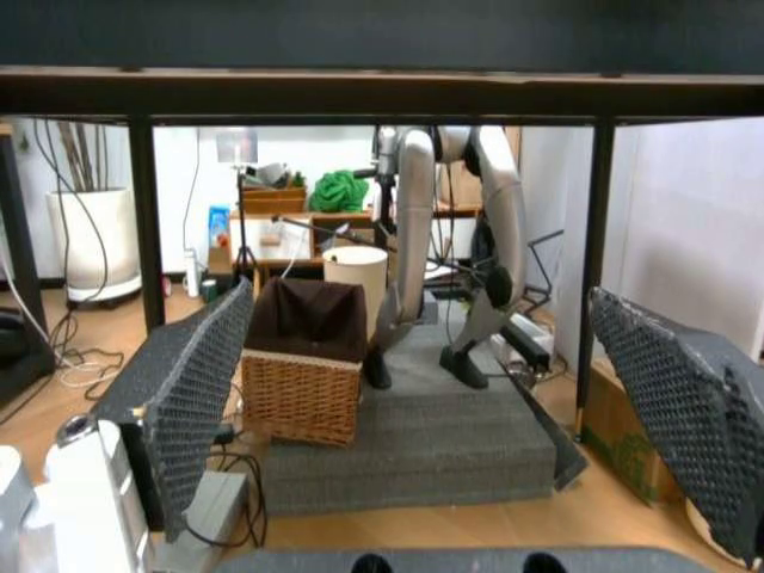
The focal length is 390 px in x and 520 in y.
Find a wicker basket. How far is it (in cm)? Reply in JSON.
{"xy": [301, 399], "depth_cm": 99.0}
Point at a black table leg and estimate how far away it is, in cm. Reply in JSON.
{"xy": [595, 269], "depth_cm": 106.7}
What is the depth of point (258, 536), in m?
0.931
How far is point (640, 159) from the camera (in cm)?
120.0
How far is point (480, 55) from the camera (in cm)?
24.1
